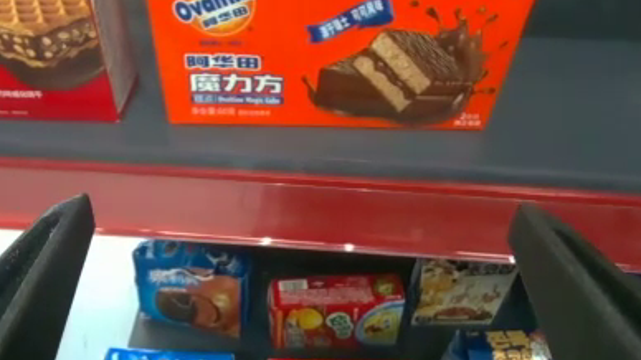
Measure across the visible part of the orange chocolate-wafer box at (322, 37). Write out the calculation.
True size ≈ 17.2 cm
Opposite edges: (154, 37), (519, 37)
Size in pixels = 519 - 154 = 365 px
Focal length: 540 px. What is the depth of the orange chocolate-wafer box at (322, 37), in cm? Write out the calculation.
Distance = focal length * true size / size in pixels = 540 * 17.2 / 365 = 25.4 cm
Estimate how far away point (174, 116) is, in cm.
29.6
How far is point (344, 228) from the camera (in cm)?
29.0
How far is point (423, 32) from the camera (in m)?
0.249
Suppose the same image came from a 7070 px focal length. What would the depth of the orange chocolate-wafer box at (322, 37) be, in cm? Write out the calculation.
Distance = focal length * true size / size in pixels = 7070 * 17.2 / 365 = 333.2 cm
